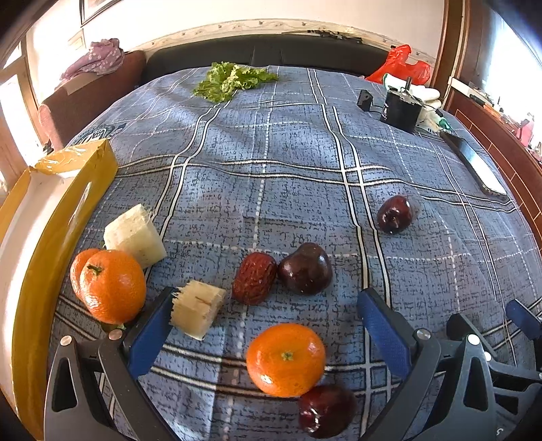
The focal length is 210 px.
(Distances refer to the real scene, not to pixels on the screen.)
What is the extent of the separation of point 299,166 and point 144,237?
0.134 meters

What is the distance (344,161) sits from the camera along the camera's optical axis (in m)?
0.179

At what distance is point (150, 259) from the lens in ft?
0.355

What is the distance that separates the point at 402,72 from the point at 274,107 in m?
0.941

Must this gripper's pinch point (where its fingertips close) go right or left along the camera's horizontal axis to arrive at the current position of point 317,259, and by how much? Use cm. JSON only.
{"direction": "right", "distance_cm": 2.5}

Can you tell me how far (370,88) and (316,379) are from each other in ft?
1.697

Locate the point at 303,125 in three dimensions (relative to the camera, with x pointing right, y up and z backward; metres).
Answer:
(0.038, 0.116, -0.215)

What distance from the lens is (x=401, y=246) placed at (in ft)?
0.427

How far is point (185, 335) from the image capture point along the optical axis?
0.318ft

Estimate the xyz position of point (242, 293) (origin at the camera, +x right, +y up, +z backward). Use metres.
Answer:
(-0.014, -0.033, -0.101)

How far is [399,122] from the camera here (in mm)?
230

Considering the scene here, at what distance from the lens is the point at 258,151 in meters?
0.187

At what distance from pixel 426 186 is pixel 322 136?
12.5cm

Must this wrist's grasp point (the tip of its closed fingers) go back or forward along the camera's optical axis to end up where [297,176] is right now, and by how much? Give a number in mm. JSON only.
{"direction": "forward", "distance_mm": 36}

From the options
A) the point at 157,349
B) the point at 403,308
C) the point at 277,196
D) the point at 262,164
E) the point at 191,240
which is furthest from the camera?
the point at 262,164

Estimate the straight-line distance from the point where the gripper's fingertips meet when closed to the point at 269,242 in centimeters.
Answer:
2.6

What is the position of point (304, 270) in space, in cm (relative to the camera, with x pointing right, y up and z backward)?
(1.8, -2.2, -10.5)

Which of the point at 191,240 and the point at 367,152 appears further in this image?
the point at 367,152

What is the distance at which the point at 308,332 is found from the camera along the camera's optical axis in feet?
0.262

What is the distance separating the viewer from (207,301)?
0.283 feet

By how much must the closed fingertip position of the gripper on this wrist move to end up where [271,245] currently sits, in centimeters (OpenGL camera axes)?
(0.1, 2.4, -0.1)

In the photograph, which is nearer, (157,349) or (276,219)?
(157,349)

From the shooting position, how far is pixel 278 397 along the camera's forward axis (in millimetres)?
79

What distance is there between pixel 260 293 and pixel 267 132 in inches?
6.78

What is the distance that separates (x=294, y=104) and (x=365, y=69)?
4.007 ft

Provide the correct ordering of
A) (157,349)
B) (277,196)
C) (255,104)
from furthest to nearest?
(255,104)
(277,196)
(157,349)

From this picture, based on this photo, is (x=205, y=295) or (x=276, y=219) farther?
(x=276, y=219)
